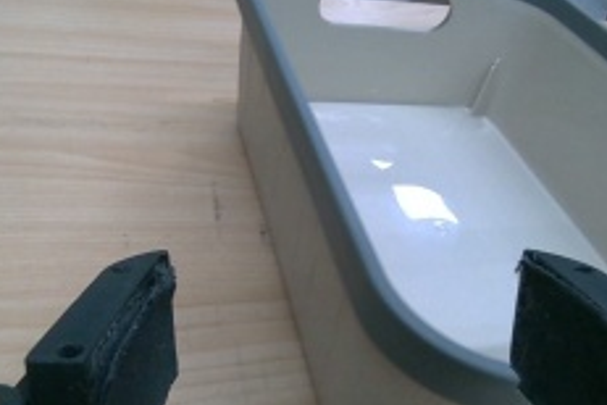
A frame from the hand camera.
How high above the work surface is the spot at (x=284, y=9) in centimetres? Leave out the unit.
6.0

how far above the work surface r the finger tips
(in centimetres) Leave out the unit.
10.3

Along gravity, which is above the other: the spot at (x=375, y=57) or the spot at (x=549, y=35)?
spot at (x=549, y=35)

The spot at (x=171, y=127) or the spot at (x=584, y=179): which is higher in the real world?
spot at (x=584, y=179)

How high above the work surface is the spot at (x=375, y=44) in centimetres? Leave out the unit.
4.3

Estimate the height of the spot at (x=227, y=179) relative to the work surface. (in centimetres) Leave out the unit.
0.0

